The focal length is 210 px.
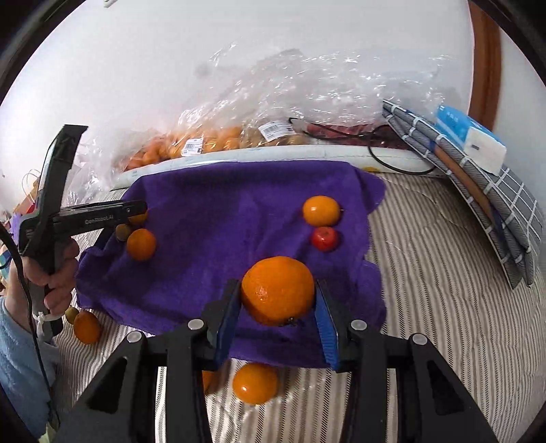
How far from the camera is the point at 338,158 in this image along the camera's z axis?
10.17 inches

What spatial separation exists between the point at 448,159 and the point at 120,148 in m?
0.549

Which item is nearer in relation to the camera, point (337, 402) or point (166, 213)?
point (337, 402)

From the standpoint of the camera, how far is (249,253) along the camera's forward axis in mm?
202

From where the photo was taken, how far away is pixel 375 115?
25.3 centimetres

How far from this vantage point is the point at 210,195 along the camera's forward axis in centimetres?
27.4

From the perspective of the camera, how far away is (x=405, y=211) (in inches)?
8.60

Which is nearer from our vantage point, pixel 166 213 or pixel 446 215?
pixel 446 215

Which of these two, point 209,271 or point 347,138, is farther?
point 347,138

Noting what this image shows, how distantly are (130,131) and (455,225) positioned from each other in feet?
1.903

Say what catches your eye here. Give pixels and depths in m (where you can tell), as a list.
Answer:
- folded checked cloth [478, 191]
- purple towel [218, 245]: 0.217 m
- orange [254, 382]: 0.111 m
- striped bedcover [437, 300]: 0.145 m
- small red fruit [325, 239]: 0.183 m

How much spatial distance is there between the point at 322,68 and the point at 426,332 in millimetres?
401

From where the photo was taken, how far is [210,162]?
0.940 ft

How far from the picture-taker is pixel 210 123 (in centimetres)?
35.7

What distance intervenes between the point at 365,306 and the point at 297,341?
55 mm

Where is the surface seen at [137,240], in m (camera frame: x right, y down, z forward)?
(-0.160, 0.009, 0.204)

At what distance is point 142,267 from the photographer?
0.696ft

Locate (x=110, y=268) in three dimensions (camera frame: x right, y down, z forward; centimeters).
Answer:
(-23.0, 5.0, 21.9)
